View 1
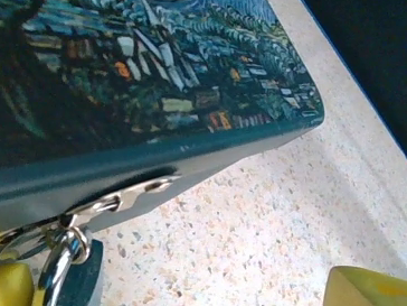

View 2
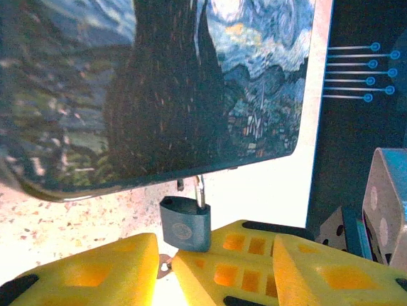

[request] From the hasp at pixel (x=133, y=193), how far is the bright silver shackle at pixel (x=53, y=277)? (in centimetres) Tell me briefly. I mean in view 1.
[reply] Roughly 2.2 centimetres.
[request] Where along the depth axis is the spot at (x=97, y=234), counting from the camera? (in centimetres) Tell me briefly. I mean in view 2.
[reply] 15.0 centimetres or so.
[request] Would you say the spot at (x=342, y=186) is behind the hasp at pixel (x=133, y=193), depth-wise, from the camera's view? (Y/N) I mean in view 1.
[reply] Y
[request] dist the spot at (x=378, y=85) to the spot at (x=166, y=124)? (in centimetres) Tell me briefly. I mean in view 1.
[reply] It's about 59.5 centimetres.
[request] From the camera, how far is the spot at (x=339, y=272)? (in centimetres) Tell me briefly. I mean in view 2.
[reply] 6.9 centimetres from the camera.
